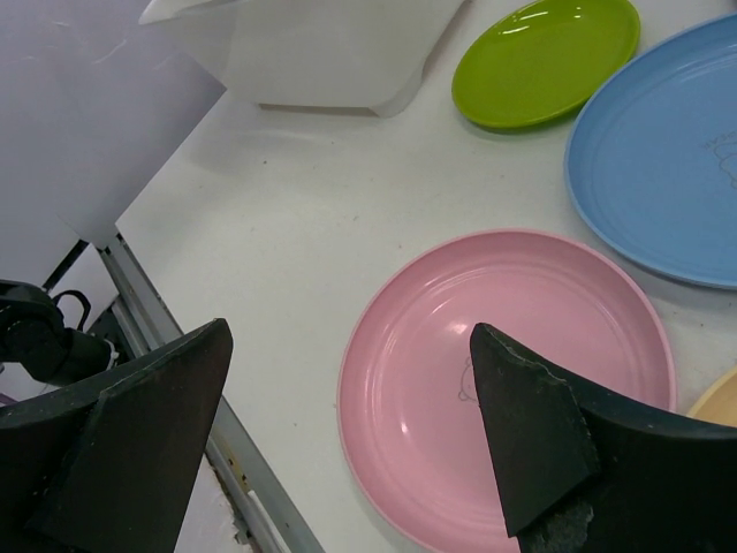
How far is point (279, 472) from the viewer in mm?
336

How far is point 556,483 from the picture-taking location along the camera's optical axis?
84 millimetres

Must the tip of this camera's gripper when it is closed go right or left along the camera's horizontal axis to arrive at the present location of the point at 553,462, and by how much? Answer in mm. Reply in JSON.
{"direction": "right", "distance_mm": 42}

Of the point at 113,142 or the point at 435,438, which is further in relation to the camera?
the point at 113,142

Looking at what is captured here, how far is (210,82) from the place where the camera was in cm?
75.2

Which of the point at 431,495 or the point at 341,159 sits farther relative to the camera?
the point at 341,159

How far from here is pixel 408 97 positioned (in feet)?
1.50

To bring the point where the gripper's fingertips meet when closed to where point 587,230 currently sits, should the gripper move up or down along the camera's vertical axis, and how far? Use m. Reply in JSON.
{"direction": "up", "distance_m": 0.051}

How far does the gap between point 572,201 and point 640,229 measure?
44mm

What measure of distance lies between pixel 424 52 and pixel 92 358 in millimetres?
476

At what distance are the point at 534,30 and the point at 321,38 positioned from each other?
195mm

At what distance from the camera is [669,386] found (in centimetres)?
21.3

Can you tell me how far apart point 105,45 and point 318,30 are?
47.0cm

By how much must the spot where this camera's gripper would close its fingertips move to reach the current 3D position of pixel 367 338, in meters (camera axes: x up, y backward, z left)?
(-0.023, -0.180, -0.006)

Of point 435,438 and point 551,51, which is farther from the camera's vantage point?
point 551,51

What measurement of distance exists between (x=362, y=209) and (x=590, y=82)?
0.21m

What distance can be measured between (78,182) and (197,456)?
737mm

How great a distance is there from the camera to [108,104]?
2.232 feet

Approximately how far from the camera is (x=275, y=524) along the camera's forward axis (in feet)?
1.05

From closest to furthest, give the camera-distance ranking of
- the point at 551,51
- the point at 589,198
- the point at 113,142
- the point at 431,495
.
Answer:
the point at 431,495 < the point at 589,198 < the point at 551,51 < the point at 113,142

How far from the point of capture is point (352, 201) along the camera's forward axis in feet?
1.43

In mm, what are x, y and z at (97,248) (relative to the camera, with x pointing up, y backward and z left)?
(57, -726, 441)

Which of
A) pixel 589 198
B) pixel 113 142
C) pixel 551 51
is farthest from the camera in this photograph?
pixel 113 142

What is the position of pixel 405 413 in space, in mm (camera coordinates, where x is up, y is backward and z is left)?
(-87, -301, -25)

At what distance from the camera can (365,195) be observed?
0.43 meters

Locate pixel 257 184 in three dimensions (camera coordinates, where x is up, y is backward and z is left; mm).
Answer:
(119, -544, 135)

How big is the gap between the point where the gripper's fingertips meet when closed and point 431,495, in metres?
0.17
